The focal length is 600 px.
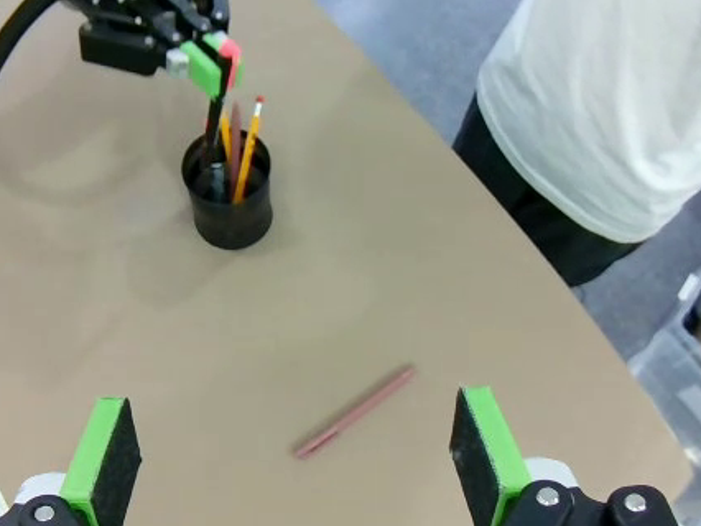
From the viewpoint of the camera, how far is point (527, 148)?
2.503ft

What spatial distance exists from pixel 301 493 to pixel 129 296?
10.07 inches

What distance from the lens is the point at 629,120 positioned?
60.8 cm

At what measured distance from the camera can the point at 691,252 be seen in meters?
1.76

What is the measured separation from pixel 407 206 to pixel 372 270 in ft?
0.28

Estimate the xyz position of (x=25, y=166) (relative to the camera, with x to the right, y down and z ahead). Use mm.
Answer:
(-372, -110, 611)

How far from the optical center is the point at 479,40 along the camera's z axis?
6.611 ft

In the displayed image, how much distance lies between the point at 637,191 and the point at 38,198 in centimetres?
70.4

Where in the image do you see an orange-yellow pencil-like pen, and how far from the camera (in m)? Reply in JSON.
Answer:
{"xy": [249, 142], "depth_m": 0.537}

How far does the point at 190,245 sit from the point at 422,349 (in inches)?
10.06

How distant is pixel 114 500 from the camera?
11.2 centimetres

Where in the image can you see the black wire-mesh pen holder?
[231, 196]

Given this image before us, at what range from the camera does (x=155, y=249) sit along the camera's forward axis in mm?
591

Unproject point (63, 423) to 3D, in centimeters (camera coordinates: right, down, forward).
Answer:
(-27.0, 15.7, 51.1)

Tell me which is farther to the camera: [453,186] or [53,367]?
[453,186]

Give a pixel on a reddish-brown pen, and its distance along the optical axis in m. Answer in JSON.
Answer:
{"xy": [356, 413], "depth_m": 0.543}

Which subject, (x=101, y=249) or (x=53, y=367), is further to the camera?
(x=101, y=249)

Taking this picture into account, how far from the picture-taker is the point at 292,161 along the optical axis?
0.65 meters

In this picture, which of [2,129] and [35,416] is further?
[2,129]

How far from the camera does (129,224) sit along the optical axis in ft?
1.96
